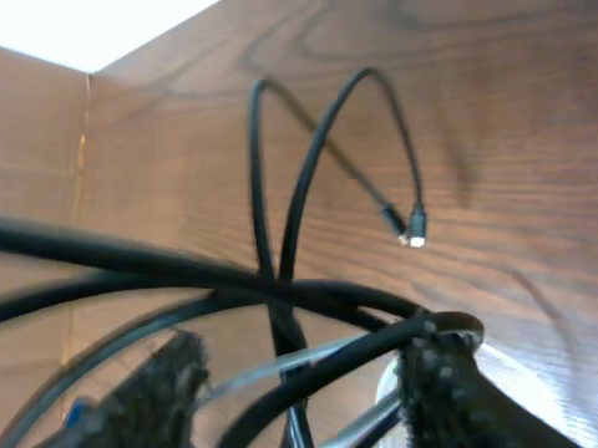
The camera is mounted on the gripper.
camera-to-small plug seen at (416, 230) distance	13.0in
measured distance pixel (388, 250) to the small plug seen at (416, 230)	1.2in
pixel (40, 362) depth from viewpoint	31.6in
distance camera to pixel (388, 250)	13.6in
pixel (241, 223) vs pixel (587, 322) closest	pixel (587, 322)
